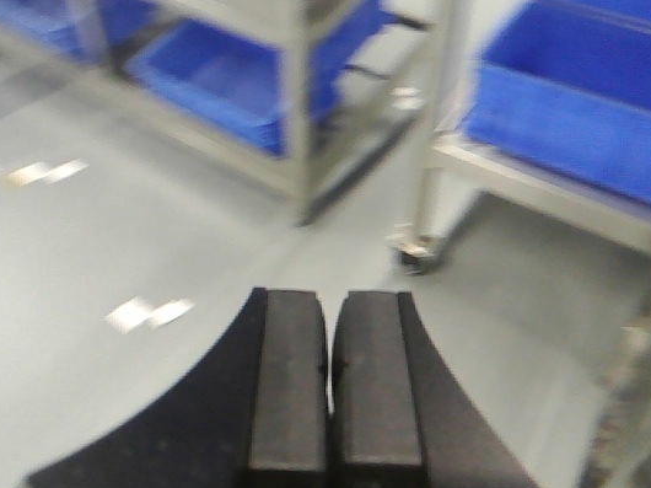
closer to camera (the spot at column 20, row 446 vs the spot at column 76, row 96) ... The spot at column 20, row 446.
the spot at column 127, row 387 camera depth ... 116 cm.
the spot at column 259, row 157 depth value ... 140 cm.
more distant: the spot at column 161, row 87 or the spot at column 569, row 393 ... The spot at column 161, row 87.
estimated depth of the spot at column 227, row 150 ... 144 cm.
